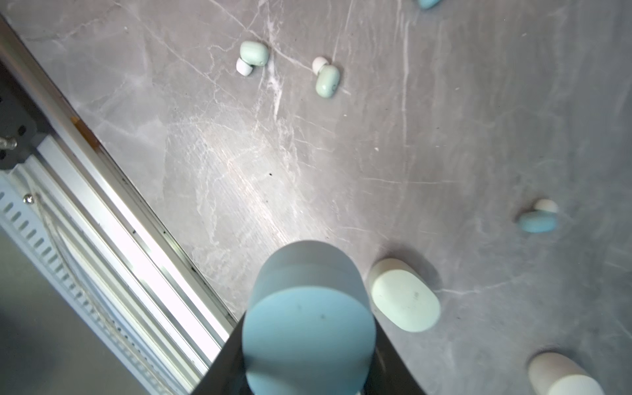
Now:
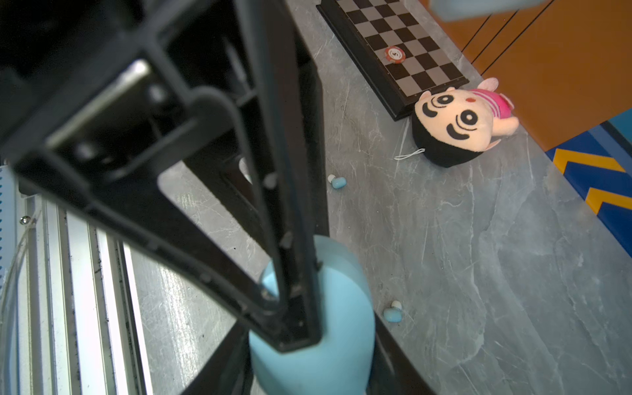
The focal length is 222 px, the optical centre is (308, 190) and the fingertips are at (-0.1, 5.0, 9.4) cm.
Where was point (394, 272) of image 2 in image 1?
[547, 151]
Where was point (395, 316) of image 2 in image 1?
[542, 225]
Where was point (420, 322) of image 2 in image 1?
[586, 218]
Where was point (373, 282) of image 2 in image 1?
[500, 179]
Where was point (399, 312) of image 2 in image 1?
[551, 217]
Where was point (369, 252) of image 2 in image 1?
[497, 129]
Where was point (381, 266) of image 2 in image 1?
[522, 146]
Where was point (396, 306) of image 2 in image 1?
[546, 209]
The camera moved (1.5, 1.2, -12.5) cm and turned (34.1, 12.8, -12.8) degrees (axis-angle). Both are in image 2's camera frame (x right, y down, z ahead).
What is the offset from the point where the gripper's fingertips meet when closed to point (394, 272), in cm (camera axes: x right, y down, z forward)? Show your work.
Match in image 1: (547, 151)
Lens distortion: small
Without the rotation = (547, 151) rotated by (-34.1, -12.8, 12.8) degrees = (471, 332)
Disparity in x = 471 − 394 = 77 px
Pixels from centre = 471 − 308 = 163 px
Depth = (focal length × move right − pixels from centre × move ahead) ÷ disparity = (222 × 1.5 − 163 × (-12.5)) ÷ 77 = (333 − (-2037.5)) ÷ 77 = 2370.5 ÷ 77 = 30.8 cm
Right of the camera ≈ 11.9 cm
Down from the camera ≈ 10.6 cm
Offset = (right, down, depth) − fingertips = (11.9, 10.6, 30.8) − (-0.1, 5.0, 9.4) = (12.0, 5.6, 21.4) cm
If I closed now, would that point be between the fingertips? no
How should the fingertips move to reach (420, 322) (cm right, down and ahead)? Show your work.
Match in image 1: (586, 218)
Lens distortion: small
Without the rotation = (586, 218) rotated by (-34.1, -12.8, 12.8) degrees = (528, 426)
Disparity in x = 528 − 420 = 108 px
Pixels from centre = 528 − 308 = 220 px
Depth = (focal length × move right − pixels from centre × move ahead) ÷ disparity = (222 × 1.5 − 220 × (-12.5)) ÷ 108 = (333 − (-2750)) ÷ 108 = 3083 ÷ 108 = 28.5 cm
Right of the camera ≈ 14.3 cm
Down from the camera ≈ 15.8 cm
Offset = (right, down, depth) − fingertips = (14.3, 15.8, 28.5) − (-0.1, 5.0, 9.4) = (14.4, 10.8, 19.1) cm
If I closed now, would that point be between the fingertips? no
